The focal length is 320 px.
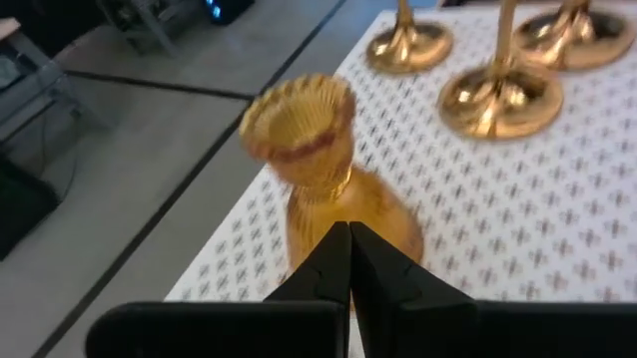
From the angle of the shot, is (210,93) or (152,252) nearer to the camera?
(152,252)

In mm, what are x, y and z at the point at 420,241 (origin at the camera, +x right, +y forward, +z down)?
(47, 149, 29)

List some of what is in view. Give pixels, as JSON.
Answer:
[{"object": "squat amber holder", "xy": [318, 175]}]

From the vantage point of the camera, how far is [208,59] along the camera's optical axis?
2519 millimetres

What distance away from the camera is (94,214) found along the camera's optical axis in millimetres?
1798

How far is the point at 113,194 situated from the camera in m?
1.850

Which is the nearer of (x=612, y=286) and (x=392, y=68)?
(x=612, y=286)

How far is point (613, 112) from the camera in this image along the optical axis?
16.1cm

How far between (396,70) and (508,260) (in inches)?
6.07

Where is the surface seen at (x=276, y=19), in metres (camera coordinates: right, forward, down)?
(-0.335, 2.563, -1.261)

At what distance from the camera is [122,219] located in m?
1.696

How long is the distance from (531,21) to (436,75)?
0.069 metres

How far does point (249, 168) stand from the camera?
5.310 ft

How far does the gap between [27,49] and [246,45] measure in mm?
1277

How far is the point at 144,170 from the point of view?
1902mm

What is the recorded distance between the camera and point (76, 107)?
209.5cm

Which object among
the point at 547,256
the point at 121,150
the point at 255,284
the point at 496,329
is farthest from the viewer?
the point at 121,150

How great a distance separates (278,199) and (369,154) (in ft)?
0.205
